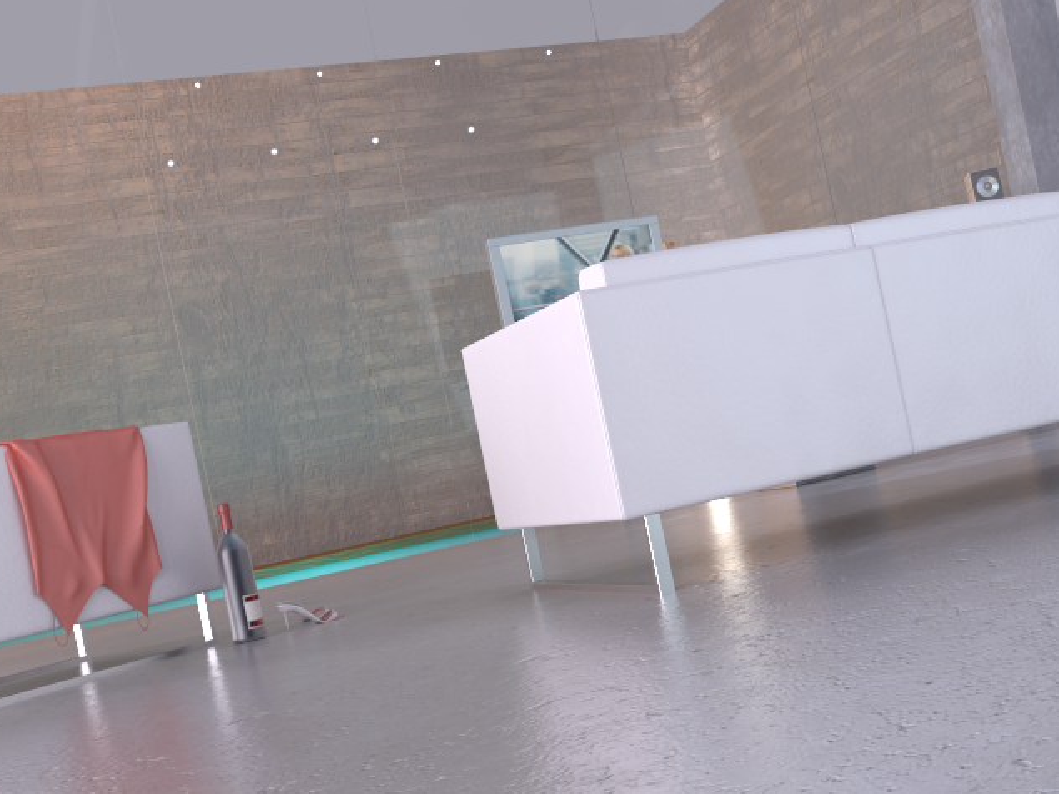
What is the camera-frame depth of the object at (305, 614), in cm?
473.8
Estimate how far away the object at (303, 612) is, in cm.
492.2
